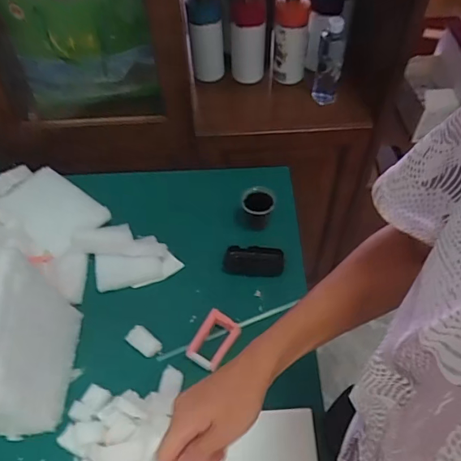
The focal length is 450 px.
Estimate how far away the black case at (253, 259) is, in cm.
85.9
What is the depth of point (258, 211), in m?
0.846
